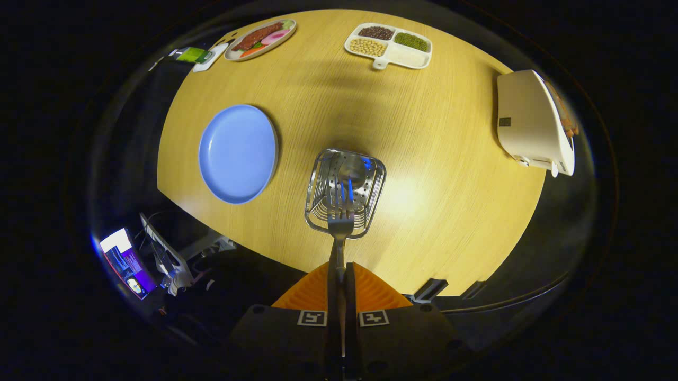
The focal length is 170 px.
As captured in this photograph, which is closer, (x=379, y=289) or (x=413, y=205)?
(x=379, y=289)

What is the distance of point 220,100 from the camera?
10.34 inches

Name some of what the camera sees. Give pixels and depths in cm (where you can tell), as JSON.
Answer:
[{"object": "lit screen", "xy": [126, 262]}, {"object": "wire cutlery holder", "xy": [370, 204]}, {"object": "metal fork", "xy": [340, 225], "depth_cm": 15.9}, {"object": "blue plate", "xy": [238, 153], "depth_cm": 28.1}, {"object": "spoon", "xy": [354, 171]}, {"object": "white appliance", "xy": [532, 124]}]

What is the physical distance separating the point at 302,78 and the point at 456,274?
0.564 metres

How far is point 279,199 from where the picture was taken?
11.94 inches

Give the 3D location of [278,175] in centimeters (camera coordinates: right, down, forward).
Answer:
(-11.6, -4.4, 29.2)

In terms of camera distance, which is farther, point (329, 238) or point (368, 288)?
point (329, 238)

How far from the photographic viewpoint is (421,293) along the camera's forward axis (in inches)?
12.08

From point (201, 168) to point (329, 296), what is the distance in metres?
0.379

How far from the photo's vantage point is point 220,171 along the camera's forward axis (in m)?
0.294

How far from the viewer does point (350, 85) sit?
0.763 feet

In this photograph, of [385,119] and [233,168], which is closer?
[385,119]

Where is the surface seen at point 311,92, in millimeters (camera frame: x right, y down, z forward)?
(-56, -207, 243)

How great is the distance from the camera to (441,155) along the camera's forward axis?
0.801ft

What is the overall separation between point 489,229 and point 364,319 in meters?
0.356

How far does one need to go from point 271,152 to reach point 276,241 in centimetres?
20.1

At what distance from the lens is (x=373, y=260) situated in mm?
310

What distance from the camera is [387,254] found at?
30.3cm
